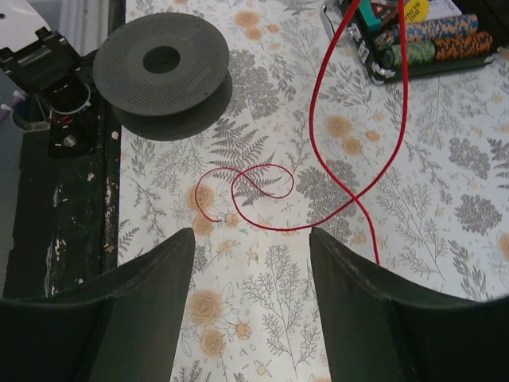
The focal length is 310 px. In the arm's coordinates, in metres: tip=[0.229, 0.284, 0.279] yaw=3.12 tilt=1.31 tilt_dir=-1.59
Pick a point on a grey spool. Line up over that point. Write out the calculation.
Grey spool: at (161, 73)
Going straight down, the gripper lands at: (252, 299)
Offset right in the picture ≈ -0.139 m
Offset up in the picture ≈ 0.313 m
Picture right, in the arm's axes = (cos(yaw), sin(yaw)) = (cos(3.12), sin(3.12)) = (-1.000, 0.022)
Picture up, in the arm's axes = (-sin(yaw), cos(yaw)) = (-0.022, -1.000)
Move = offset right × picture right + offset up × picture up = -0.139 × (-1.000, 0.022) + 0.313 × (-0.022, -1.000) = (0.132, -0.316) m
New position = tip + move = (0.229, 0.284) + (0.132, -0.316) = (0.361, -0.032) m
Distance to move = √(0.132² + (-0.316)²) = 0.342 m
Lined up to begin with (within 0.02 m)? 0.342 ≥ 0.02, so no
